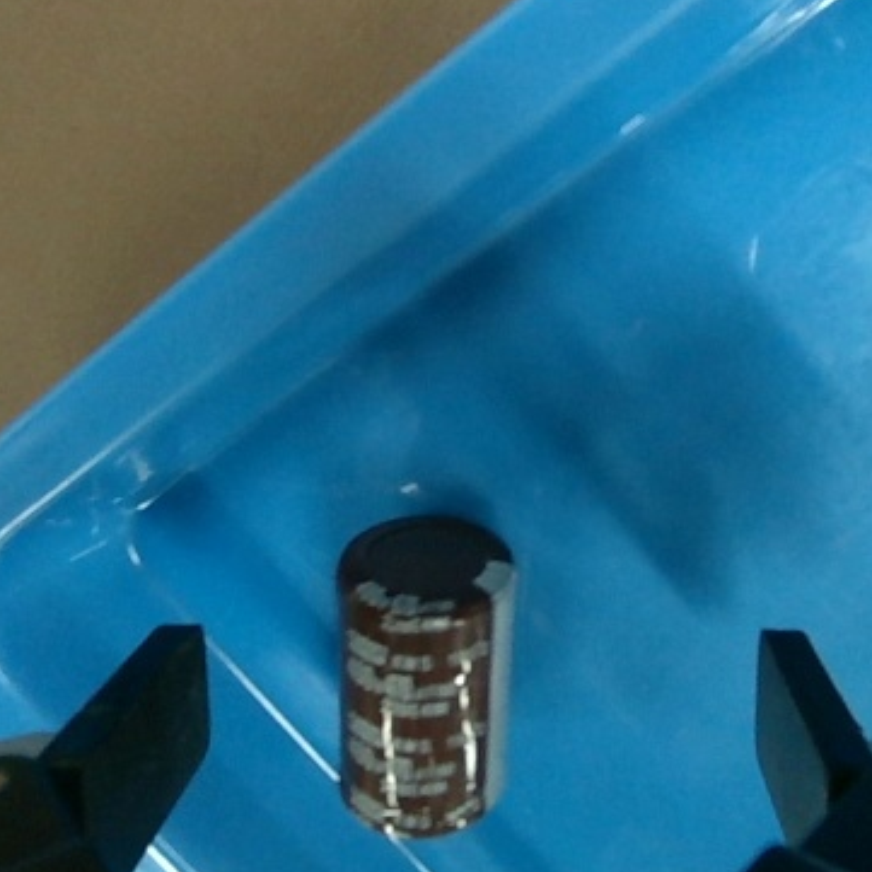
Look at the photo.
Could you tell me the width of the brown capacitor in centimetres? 2.7
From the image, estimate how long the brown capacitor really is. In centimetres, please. 5.3
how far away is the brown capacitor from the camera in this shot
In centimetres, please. 14.6
